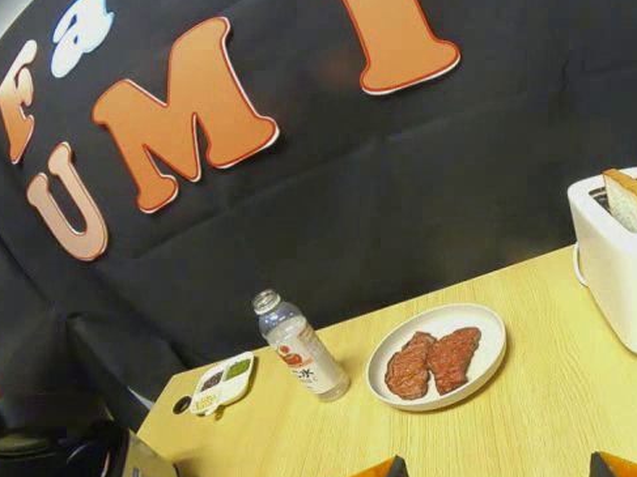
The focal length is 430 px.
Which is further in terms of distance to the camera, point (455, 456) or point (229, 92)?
point (229, 92)

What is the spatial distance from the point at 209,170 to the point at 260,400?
0.475 metres

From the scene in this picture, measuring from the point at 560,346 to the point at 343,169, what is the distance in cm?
47.4

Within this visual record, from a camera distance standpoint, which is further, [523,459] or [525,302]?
[525,302]

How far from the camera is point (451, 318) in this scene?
1.919 ft

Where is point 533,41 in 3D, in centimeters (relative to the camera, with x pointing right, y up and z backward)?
(29.6, 36.6, -53.1)

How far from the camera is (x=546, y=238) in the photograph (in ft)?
2.155

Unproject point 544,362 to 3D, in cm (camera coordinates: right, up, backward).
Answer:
(25.3, -16.4, -40.9)

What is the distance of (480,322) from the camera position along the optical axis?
541 millimetres

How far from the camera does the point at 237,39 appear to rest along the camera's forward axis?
2.164ft

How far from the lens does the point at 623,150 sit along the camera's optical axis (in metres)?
0.548

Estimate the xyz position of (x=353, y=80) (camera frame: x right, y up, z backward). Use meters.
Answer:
(0.037, 0.290, -0.644)

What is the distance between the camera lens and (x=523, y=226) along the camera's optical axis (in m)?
0.661

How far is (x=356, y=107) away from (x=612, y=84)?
42.2 cm

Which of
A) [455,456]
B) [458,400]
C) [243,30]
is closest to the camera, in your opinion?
[455,456]

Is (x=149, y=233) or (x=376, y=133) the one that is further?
(x=149, y=233)

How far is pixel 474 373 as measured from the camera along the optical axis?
1.510 feet

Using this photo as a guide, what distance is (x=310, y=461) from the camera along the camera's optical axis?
47.7cm

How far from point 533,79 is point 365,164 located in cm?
31.6

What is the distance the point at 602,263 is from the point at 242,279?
68.9cm

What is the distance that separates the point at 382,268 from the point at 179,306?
0.509 meters

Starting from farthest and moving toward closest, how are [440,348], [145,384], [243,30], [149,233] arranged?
[145,384]
[149,233]
[243,30]
[440,348]

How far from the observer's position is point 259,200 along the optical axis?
0.782 meters
